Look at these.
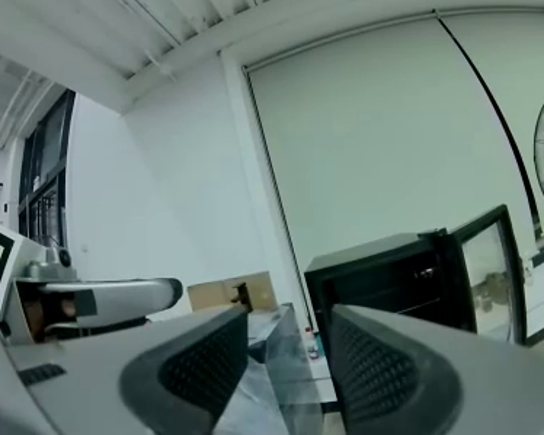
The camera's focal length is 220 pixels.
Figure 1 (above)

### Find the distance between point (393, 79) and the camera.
1.23 m.

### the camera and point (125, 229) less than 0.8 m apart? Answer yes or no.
No.

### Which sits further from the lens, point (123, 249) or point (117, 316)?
Point (123, 249).

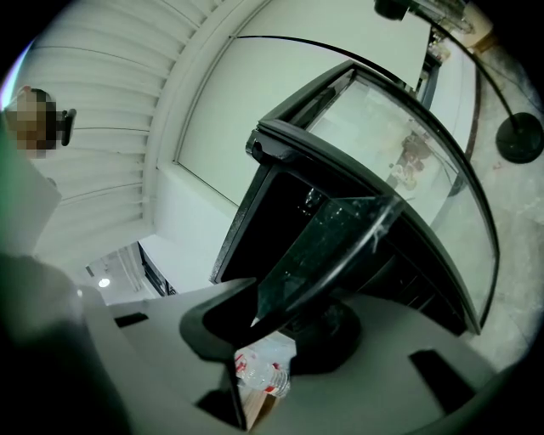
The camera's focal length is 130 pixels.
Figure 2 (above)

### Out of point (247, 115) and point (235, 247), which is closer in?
Point (235, 247).

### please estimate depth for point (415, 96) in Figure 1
1.19 m.

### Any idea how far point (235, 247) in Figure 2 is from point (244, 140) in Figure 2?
1.06 m.

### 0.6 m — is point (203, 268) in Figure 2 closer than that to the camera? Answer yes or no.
No.

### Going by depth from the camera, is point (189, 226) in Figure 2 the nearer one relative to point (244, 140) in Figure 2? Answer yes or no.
No.

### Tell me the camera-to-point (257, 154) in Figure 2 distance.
0.17 m.

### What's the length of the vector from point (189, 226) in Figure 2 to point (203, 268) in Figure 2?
0.57 m.

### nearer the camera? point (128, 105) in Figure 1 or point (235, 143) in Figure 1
Point (235, 143) in Figure 1.

